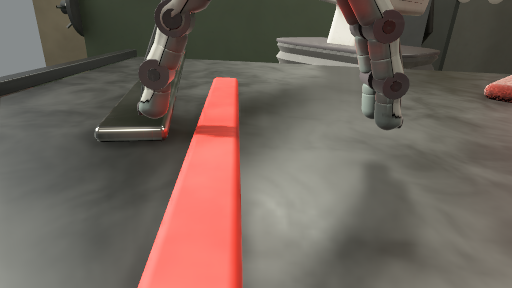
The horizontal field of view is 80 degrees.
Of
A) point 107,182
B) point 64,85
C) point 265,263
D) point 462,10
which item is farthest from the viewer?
point 462,10

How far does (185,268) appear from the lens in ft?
0.294

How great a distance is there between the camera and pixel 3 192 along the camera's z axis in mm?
154

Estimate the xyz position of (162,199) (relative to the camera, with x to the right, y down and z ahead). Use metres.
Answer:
(-0.047, 0.028, 0.155)

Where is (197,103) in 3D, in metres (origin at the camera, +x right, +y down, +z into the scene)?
(-0.062, -0.043, 0.326)

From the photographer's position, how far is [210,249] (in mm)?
97

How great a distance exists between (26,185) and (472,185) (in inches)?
9.80

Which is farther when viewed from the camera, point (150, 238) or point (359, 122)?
point (359, 122)

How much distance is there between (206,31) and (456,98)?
2.231 meters

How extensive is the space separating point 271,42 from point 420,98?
2134 mm

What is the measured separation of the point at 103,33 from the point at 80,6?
0.238 m

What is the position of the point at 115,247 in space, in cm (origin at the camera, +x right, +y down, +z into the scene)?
(-5.5, 4.1, 12.2)

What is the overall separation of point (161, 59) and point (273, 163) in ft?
0.303

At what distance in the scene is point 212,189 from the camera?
131 mm

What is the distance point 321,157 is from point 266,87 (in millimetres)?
225

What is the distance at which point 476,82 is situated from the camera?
1.729 ft

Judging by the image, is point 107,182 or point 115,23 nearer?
point 107,182

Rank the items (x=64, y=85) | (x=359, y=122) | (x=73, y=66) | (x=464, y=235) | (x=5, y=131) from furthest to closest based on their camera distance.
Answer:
(x=73, y=66)
(x=64, y=85)
(x=359, y=122)
(x=5, y=131)
(x=464, y=235)

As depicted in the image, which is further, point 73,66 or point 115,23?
point 115,23

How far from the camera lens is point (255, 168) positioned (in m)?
0.191

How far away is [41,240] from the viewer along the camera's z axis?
12.4 cm

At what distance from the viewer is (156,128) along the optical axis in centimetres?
21.9

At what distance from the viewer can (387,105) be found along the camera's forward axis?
186 mm
